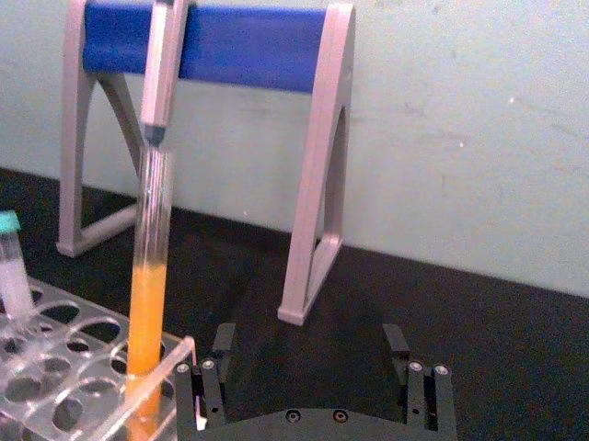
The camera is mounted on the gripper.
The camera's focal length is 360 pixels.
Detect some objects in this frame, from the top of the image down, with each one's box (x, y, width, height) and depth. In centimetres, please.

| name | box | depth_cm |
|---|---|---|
| pipette stand | [57, 0, 298, 325] | 29.8 |
| test tube with orange liquid | [126, 143, 48, 298] | 19.6 |

